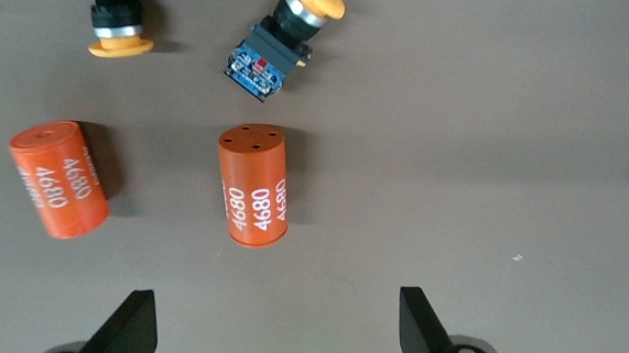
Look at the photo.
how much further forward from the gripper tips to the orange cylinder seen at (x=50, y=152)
5.4 in from the fingertips.

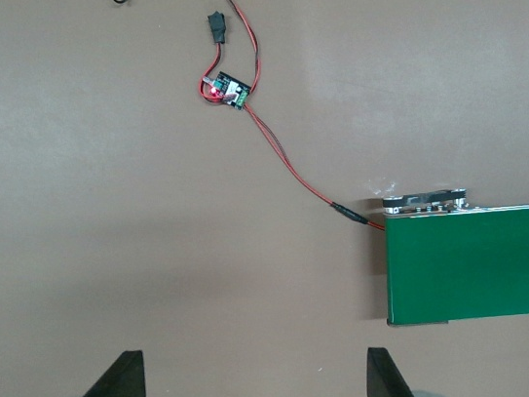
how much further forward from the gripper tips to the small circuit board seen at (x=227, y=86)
14.8 in from the fingertips.

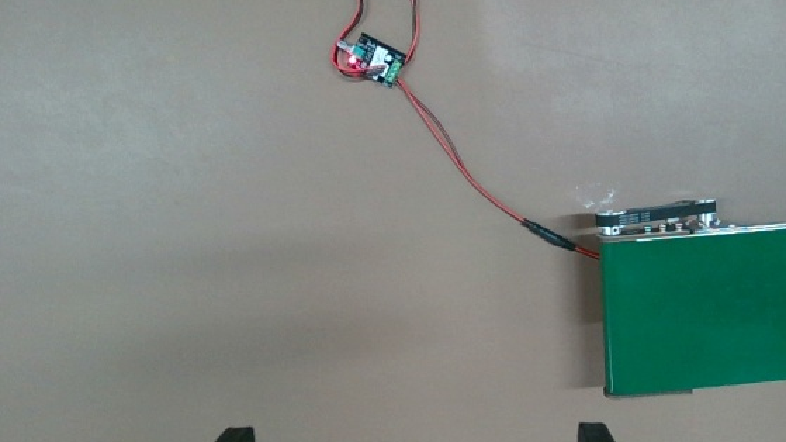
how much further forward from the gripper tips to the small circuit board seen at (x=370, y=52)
14.9 in from the fingertips.

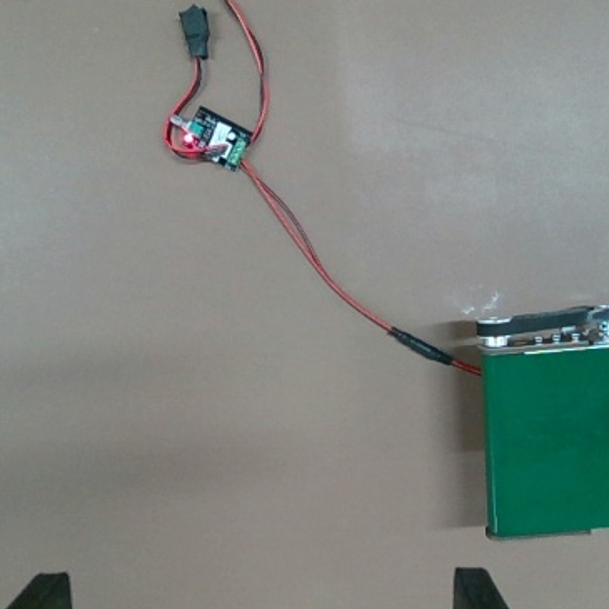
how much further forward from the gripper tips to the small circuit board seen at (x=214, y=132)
14.9 in from the fingertips.

